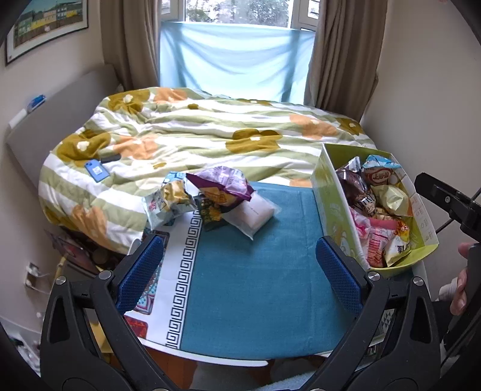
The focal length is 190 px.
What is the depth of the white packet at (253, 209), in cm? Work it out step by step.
Actual size ≈ 9.5 cm
Edges: (236, 228), (264, 197)
Apparent size = √((264 - 236)² + (228 - 197)²) = 42 px
Depth = focal length × actual size / apparent size = 190 × 9.5 / 42 = 43.0 cm
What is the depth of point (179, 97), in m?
1.20
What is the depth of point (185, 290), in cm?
30.0
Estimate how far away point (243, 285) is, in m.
0.32
